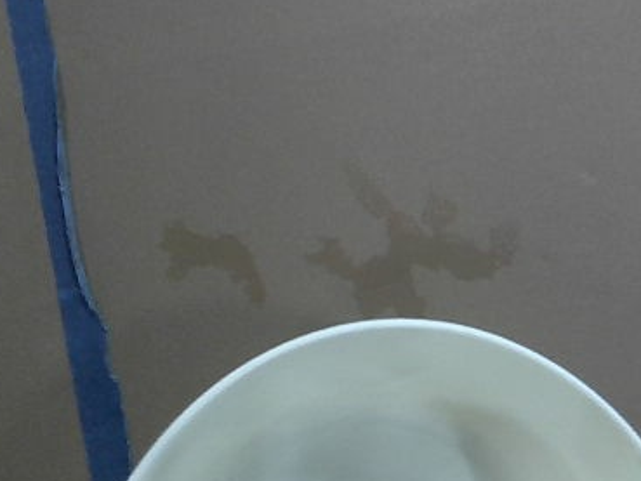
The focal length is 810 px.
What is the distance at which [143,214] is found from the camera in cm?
20.8

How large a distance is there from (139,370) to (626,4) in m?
0.178

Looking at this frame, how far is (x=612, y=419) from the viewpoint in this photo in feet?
0.566

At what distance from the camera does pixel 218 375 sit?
20.0cm

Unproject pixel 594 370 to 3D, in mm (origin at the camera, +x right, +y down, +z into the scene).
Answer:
(73, 35, 212)

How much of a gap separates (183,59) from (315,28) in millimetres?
38

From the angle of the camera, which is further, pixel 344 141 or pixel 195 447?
pixel 344 141

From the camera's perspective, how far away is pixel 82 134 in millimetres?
211

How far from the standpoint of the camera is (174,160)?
0.212 m

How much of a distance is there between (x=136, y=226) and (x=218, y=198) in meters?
0.022

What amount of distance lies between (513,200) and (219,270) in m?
0.082

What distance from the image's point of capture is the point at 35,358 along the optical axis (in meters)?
0.196

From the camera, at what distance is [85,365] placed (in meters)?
0.197

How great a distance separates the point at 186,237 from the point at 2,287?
0.147 ft

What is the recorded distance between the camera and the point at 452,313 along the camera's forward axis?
0.694 feet

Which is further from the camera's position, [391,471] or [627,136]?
[627,136]

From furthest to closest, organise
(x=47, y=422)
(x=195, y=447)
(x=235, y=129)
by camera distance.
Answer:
(x=235, y=129) → (x=47, y=422) → (x=195, y=447)

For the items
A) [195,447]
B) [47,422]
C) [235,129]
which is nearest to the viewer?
[195,447]

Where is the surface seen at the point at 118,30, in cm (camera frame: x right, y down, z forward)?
(-5.4, -5.7, 21.9)

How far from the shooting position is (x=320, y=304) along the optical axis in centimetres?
20.8

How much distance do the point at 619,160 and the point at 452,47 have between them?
0.191ft

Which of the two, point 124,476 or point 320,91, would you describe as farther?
point 320,91

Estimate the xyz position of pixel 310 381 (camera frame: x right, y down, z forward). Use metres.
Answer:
(-0.002, 0.031, 0.181)
